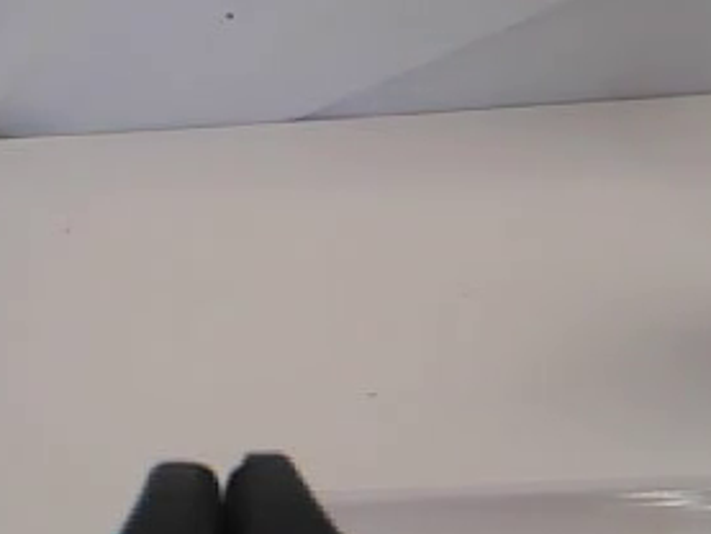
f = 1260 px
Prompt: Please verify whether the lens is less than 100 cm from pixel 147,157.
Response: Yes.

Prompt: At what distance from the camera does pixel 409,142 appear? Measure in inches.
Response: Around 27.3 in.

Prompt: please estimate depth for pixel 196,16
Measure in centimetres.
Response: Around 67.9 cm.

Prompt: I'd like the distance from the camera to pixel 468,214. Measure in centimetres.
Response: Around 62.1 cm.

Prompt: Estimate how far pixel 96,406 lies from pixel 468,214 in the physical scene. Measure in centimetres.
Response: Around 22.1 cm.

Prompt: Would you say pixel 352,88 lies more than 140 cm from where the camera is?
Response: No.

